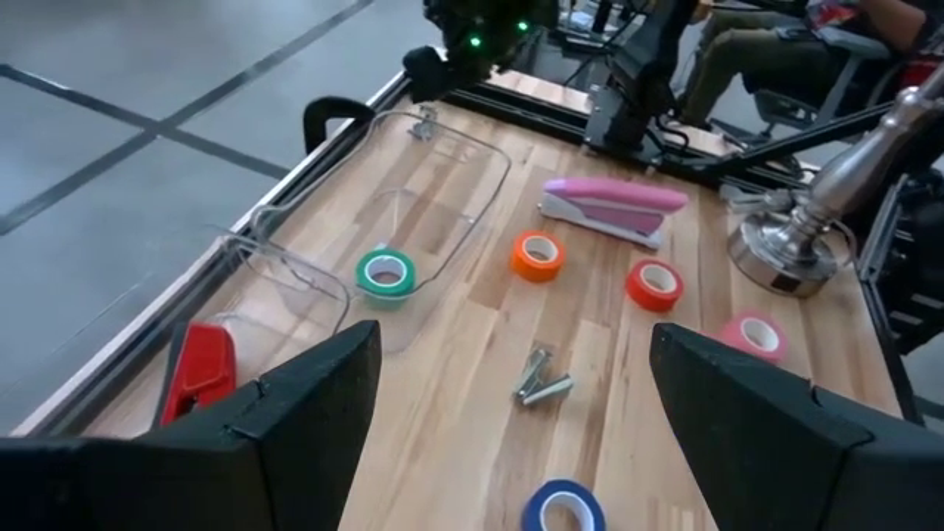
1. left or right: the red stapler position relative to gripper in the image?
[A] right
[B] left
B
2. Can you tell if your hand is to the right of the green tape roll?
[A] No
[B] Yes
B
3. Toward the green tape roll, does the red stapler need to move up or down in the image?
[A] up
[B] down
A
